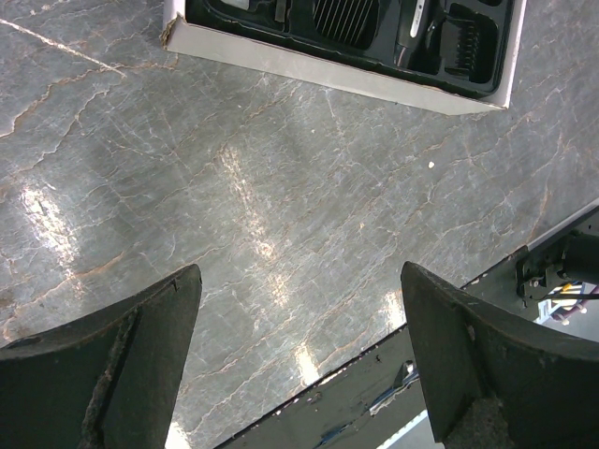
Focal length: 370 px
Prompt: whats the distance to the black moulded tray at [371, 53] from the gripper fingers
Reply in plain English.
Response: The Euclidean distance from the gripper fingertips to the black moulded tray at [371, 53] is 0.172 metres.

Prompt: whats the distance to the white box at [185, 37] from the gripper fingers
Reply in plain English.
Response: The Euclidean distance from the gripper fingertips to the white box at [185, 37] is 0.157 metres.

